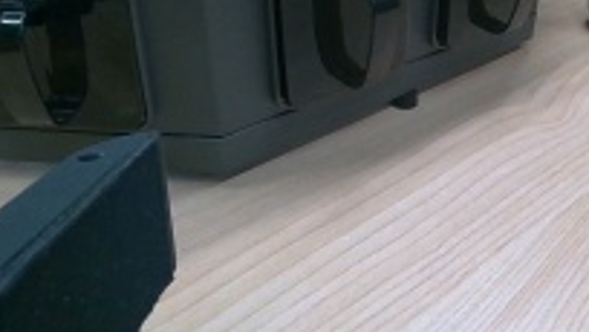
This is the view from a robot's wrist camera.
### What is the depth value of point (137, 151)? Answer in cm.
8.9 cm.

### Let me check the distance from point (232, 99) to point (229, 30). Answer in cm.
3.9 cm.

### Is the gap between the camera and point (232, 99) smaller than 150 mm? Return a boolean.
False

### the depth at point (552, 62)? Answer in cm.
48.8 cm.

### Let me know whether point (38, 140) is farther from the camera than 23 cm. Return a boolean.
True

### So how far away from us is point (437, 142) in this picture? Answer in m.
0.393 m.

